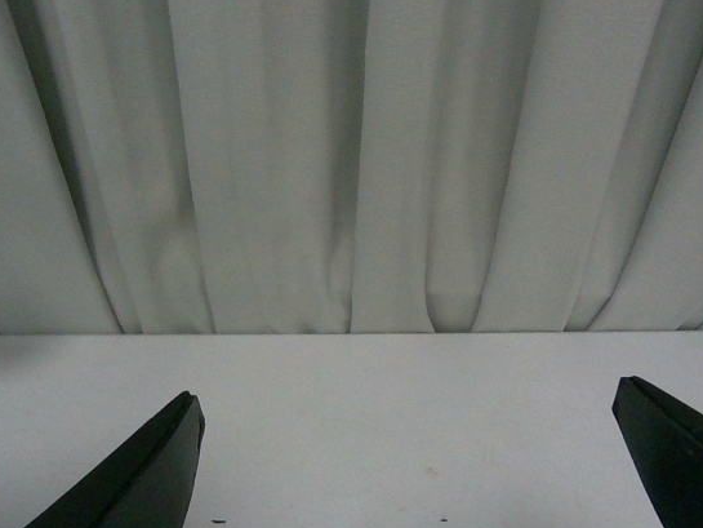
Prompt: Depth-wise, the point at [560, 377] or the point at [261, 94]: which comes first? Format: JSON
Response: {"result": "point at [261, 94]"}

Prompt: Depth-wise, the point at [192, 209] or the point at [76, 488]: which comes first? Format: JSON
Response: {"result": "point at [76, 488]"}

Prompt: What's the range from the camera to the point at [445, 192], in mm? Format: JSON
Response: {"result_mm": 438}

Prompt: Say the depth of the point at [426, 373]. Use mm. Format: JSON
Response: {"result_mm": 483}

Prompt: Is the point at [128, 292] in excess of 800 mm from the lens? Format: JSON
Response: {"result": false}

